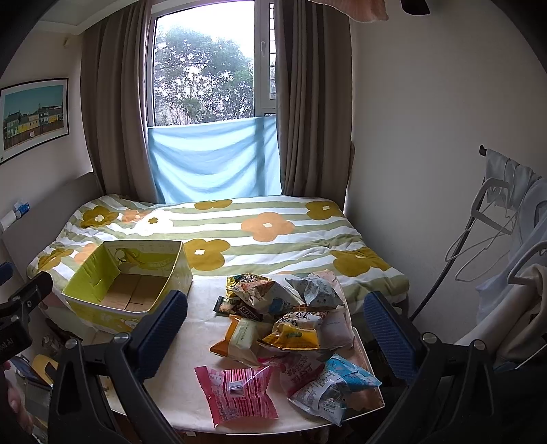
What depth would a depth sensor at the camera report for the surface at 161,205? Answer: About 1449 mm.
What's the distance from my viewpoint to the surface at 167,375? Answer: About 320 mm.
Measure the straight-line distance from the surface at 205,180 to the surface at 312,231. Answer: About 1030 mm.
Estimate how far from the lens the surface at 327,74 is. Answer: About 1135 mm.
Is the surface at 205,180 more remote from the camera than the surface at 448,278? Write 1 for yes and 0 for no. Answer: 1
